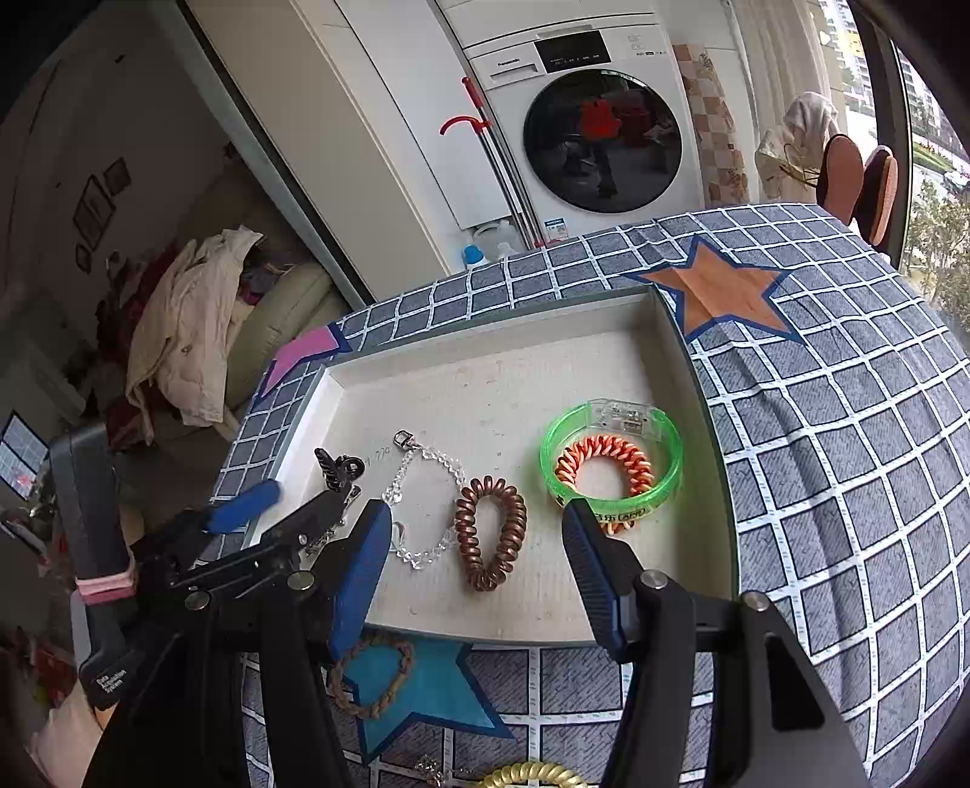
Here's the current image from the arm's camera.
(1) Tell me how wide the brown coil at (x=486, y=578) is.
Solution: About 35mm
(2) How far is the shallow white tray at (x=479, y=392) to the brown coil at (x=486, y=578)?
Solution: About 136mm
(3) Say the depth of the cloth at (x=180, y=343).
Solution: About 822mm
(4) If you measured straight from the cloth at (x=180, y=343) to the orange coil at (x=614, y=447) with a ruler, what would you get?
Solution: About 1148mm
